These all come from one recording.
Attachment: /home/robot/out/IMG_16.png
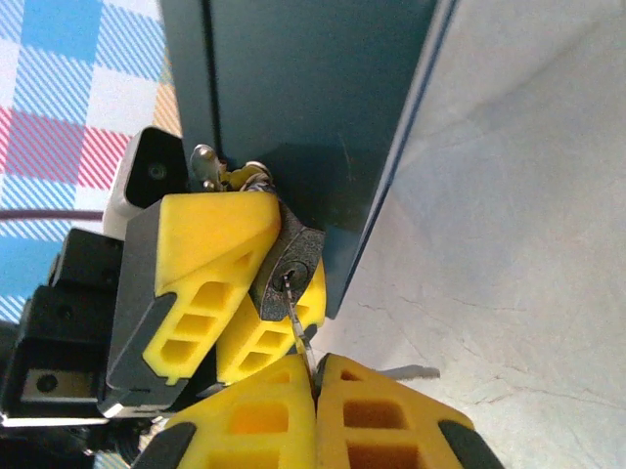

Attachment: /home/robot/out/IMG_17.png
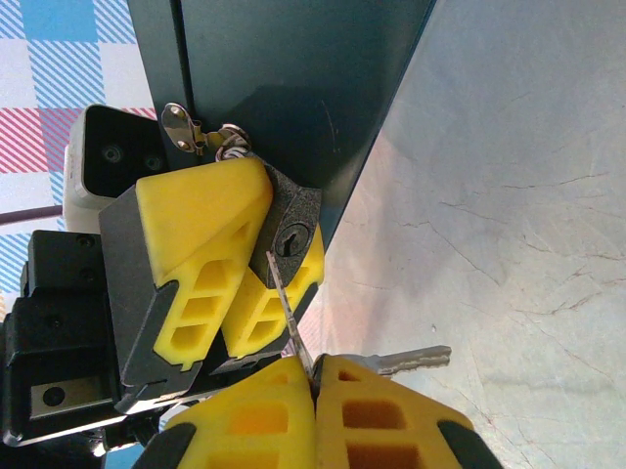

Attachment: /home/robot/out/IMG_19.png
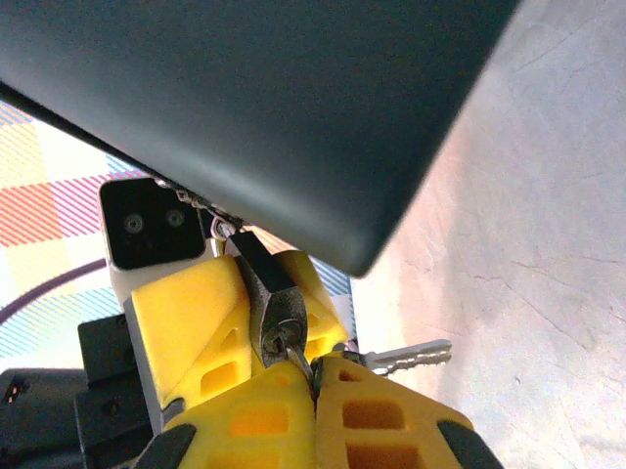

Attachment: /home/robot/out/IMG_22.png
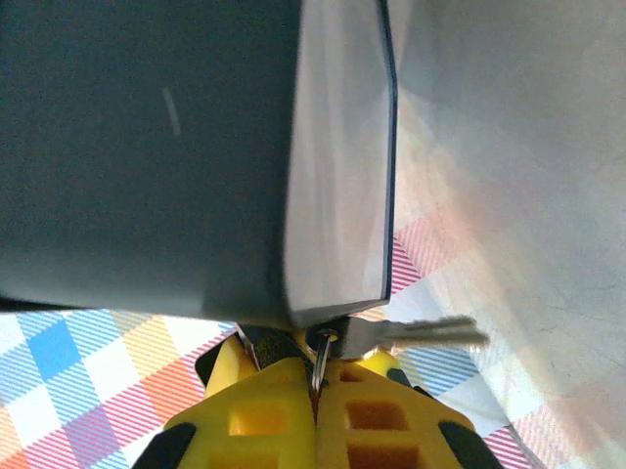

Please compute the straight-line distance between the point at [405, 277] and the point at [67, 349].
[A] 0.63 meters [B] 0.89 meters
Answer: A
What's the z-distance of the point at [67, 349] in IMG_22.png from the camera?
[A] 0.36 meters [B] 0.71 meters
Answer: B
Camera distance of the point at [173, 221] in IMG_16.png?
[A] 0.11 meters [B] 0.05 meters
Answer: A
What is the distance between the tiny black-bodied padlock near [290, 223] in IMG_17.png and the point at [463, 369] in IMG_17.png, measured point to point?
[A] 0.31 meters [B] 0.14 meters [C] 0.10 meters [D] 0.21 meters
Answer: B
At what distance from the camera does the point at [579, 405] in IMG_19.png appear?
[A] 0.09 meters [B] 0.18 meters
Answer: B
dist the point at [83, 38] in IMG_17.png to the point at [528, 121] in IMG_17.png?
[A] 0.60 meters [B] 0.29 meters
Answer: A
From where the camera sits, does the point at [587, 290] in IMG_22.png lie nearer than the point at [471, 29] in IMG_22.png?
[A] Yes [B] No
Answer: B
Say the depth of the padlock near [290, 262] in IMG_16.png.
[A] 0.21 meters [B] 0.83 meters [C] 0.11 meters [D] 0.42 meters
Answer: C
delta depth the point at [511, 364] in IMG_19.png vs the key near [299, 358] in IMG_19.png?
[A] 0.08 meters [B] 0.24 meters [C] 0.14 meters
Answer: C
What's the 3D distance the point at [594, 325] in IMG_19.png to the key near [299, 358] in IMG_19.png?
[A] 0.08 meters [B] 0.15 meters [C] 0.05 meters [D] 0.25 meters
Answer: B
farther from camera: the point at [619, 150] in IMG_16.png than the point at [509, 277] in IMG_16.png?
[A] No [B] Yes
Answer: A
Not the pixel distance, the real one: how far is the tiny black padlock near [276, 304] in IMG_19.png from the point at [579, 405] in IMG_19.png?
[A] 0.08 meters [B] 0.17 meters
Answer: B
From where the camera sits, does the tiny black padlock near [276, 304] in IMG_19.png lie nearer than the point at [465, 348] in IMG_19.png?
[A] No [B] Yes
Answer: B
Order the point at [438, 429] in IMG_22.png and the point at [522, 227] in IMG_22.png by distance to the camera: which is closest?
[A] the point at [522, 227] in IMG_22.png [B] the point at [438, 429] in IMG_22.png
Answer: B
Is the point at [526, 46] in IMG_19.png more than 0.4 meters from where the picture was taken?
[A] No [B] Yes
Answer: A
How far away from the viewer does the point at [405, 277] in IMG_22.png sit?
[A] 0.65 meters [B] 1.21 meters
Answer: A
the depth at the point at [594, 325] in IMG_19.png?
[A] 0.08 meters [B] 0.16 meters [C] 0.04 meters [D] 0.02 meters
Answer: B
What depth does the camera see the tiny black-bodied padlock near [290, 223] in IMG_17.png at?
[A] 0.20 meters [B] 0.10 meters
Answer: B
